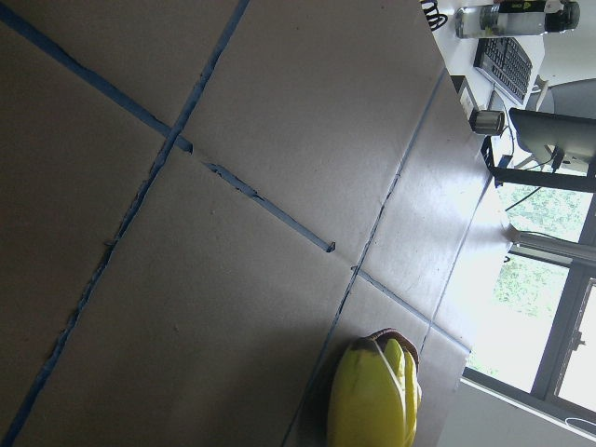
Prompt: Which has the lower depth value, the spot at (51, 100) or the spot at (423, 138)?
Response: The spot at (51, 100).

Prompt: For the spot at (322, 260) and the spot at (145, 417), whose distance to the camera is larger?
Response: The spot at (322, 260).

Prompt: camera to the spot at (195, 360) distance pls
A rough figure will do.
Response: About 0.47 metres.

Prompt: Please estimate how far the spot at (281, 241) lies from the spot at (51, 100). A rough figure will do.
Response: About 0.30 metres.

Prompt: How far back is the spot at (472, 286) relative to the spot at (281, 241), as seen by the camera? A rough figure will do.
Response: About 0.63 metres.

